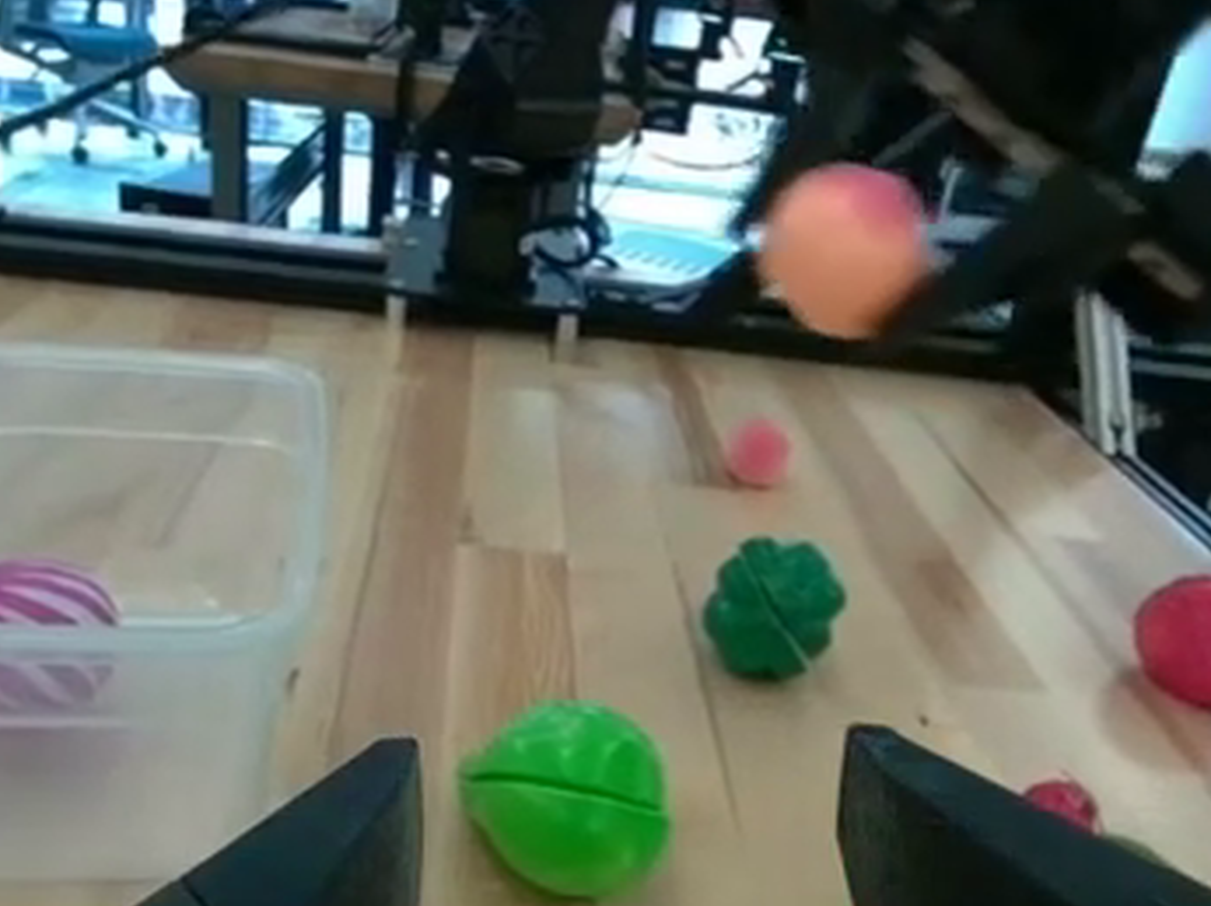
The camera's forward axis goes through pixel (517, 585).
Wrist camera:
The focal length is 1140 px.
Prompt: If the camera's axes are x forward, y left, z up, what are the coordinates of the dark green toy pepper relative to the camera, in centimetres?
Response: 38.6, -8.6, -0.7

